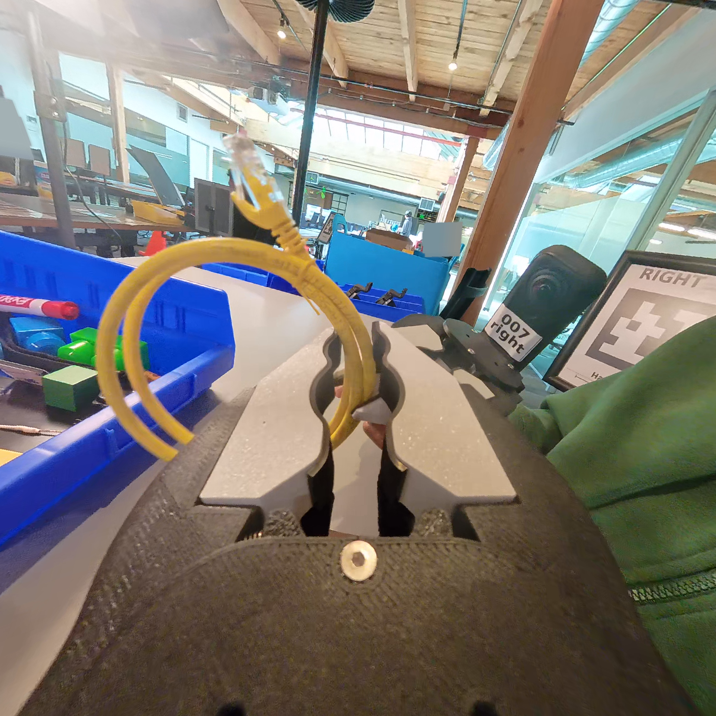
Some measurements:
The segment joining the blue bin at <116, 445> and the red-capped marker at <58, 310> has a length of 0.204 m.
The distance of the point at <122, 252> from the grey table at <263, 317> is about 2.293 m.
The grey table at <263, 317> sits 0.540 m from the camera.
